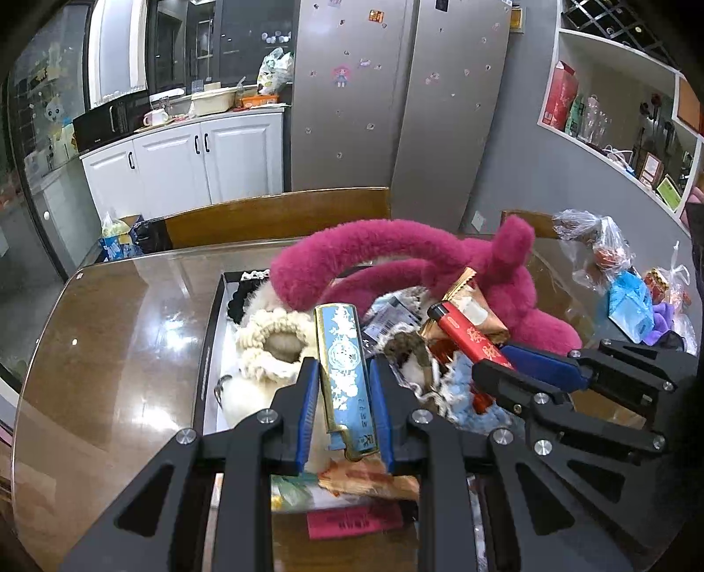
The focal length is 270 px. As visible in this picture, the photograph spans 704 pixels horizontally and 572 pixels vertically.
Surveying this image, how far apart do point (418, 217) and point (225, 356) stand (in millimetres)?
1256

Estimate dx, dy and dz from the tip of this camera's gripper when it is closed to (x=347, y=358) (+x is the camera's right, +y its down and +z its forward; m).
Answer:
(0.001, -0.005, -0.007)

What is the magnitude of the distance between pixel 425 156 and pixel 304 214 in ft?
2.905

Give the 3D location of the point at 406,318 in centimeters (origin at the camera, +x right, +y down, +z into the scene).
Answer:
(5.8, 2.3, 24.9)

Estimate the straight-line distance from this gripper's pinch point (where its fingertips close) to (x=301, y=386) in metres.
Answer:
0.035

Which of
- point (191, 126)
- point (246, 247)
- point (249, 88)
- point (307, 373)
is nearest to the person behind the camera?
point (307, 373)

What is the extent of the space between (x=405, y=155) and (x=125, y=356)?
1.176m

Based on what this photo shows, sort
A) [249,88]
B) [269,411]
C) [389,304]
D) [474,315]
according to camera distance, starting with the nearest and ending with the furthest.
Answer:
[269,411]
[474,315]
[389,304]
[249,88]

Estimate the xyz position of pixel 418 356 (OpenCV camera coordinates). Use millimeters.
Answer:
(54, 45, 189)

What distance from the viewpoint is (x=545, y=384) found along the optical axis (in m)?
0.091

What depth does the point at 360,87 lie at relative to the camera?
0.804m

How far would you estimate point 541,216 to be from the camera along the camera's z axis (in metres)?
0.552

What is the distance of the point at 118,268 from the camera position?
0.300 m

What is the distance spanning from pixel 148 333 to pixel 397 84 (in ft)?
3.657

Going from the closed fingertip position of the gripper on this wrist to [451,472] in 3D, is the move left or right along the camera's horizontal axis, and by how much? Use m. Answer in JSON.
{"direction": "right", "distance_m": 0.028}

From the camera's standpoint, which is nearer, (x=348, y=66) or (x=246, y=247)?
(x=246, y=247)

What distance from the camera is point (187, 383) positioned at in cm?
20.7

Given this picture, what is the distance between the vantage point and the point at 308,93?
0.794 m

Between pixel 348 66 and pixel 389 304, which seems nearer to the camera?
pixel 389 304

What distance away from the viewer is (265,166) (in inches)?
53.11

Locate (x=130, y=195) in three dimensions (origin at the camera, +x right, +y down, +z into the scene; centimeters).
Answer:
(-131.7, -60.8, 118.9)

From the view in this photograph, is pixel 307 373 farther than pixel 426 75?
No

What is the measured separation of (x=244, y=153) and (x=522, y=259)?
149.7 cm

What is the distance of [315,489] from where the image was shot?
153 mm

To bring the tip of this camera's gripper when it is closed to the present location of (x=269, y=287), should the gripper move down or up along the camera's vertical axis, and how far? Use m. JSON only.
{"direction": "up", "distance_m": 0.040}

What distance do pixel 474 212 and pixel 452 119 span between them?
0.539m

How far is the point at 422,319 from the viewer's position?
24.0 cm
